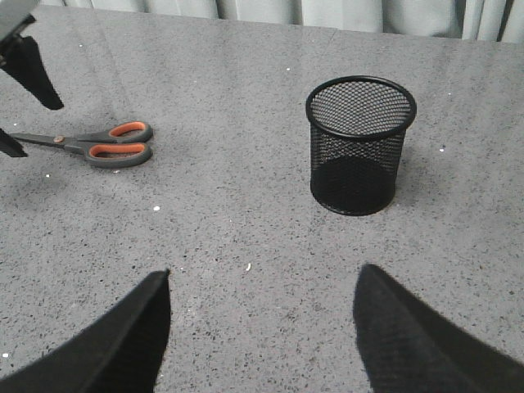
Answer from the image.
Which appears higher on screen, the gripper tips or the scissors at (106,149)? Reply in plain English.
The scissors at (106,149) is higher in the photo.

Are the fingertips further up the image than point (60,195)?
No.

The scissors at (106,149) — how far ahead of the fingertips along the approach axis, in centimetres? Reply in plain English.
I'd say 34.5 cm.

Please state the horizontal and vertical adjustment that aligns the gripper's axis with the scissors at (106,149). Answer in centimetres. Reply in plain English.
Move the gripper 17.4 cm left and 4.8 cm down.

